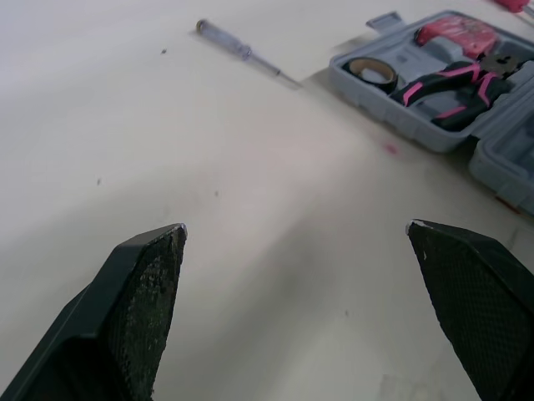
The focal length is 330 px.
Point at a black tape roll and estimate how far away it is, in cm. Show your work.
Position in the image: (355, 66)
Edge pixels: (351, 60), (396, 83)
Size in the image = √((396 − 351)² + (83 − 60)²) = 51 px
Real size ≈ 4.0 cm
Depth = focal length × real size ÷ size in the image = 330 × 4.0 ÷ 51 = 25.9 cm
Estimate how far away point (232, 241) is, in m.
0.16
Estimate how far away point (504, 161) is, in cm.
18.5
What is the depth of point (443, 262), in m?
0.08
